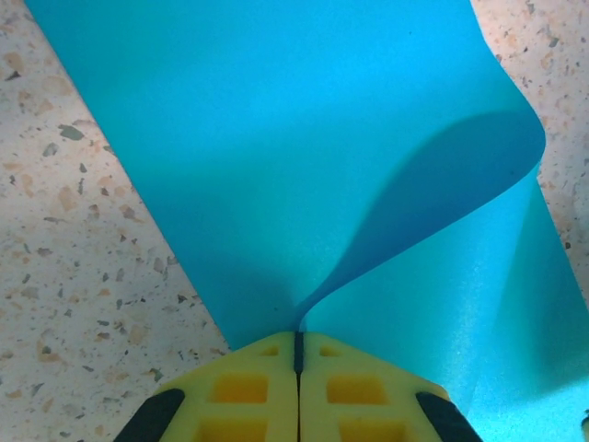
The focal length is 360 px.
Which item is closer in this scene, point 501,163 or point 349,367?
point 349,367

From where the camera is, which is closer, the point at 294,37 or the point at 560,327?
the point at 294,37

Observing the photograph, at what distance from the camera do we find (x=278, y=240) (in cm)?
9.1

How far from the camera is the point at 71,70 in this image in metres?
0.079

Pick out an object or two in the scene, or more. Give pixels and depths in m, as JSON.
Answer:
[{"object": "teal paper", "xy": [276, 138], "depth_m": 0.089}]

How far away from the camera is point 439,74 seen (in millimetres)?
95

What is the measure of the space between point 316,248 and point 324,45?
0.167 feet

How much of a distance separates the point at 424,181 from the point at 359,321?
4.2cm

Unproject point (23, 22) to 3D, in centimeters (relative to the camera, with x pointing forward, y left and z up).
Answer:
(7.6, 5.8, 4.3)

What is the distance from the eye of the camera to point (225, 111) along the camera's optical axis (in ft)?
0.282

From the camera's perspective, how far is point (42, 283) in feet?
0.269

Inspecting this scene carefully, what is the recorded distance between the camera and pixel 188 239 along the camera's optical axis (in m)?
0.087

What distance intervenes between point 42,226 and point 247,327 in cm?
5.3

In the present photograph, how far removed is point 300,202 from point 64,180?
0.055 m

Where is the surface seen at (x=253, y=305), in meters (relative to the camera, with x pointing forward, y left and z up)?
(0.091, 0.010, -0.022)

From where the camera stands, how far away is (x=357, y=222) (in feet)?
0.310

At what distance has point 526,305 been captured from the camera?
0.106 metres
